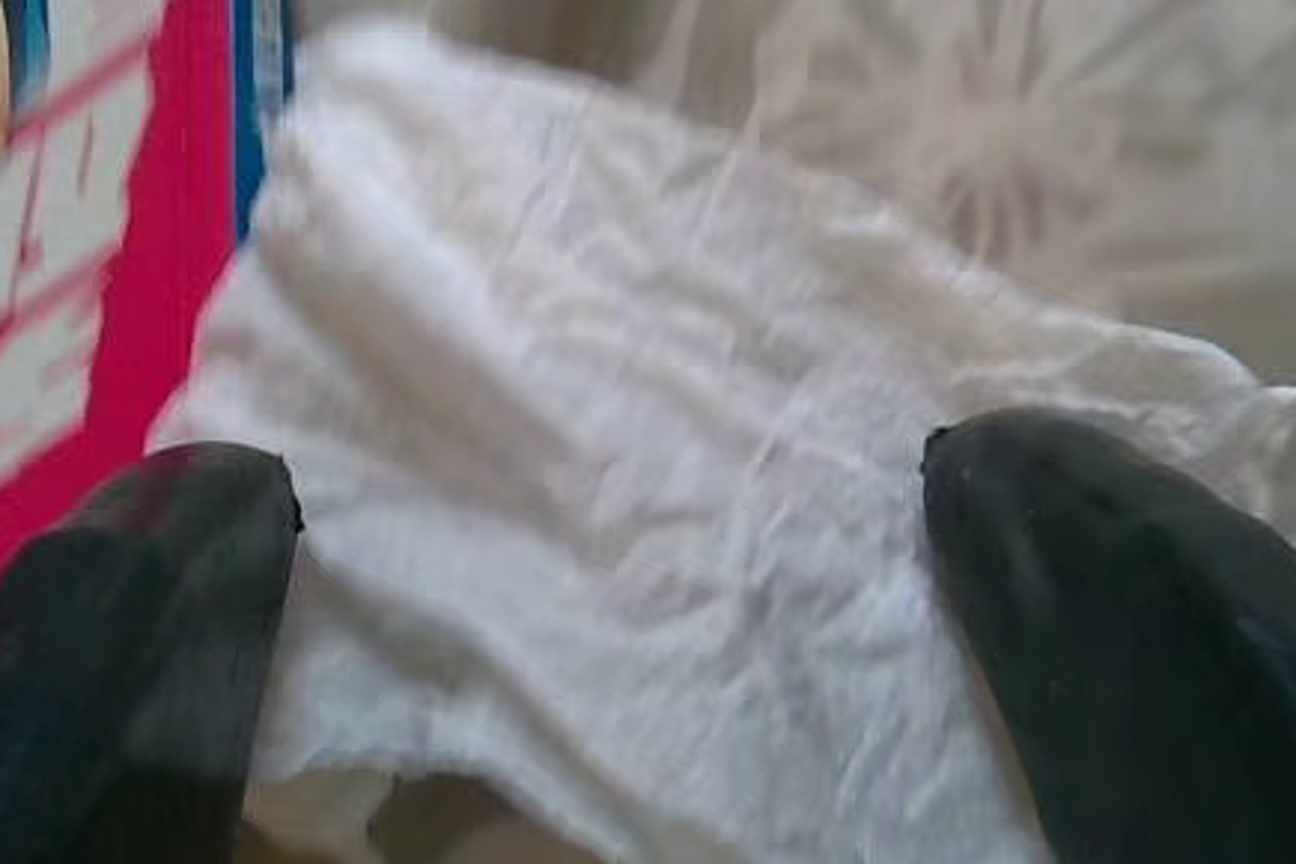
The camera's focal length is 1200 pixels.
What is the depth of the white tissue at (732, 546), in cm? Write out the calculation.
Physical span ≈ 6.6 cm
Endpoints: (608, 863), (869, 197)
Apparent span = √((869 - 608)² + (863 - 197)²) = 715 px
Depth = focal length × physical span / apparent span = 1200 × 6.6 / 715 = 11.1 cm
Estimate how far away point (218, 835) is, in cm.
8.1
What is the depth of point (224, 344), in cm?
11.8
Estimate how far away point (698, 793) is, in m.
0.095
